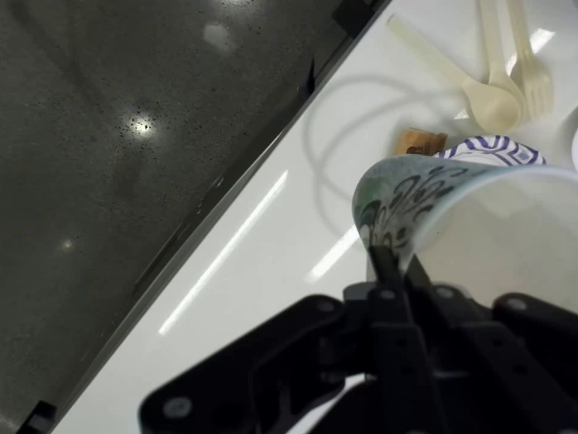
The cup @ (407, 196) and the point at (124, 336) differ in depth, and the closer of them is the cup @ (407, 196).
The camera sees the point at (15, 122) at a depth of 1328 mm.
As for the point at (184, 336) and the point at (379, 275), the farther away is the point at (184, 336).
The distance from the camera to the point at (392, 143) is 425 mm.
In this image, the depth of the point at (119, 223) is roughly 1454 mm.
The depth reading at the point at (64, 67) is 1252 mm.
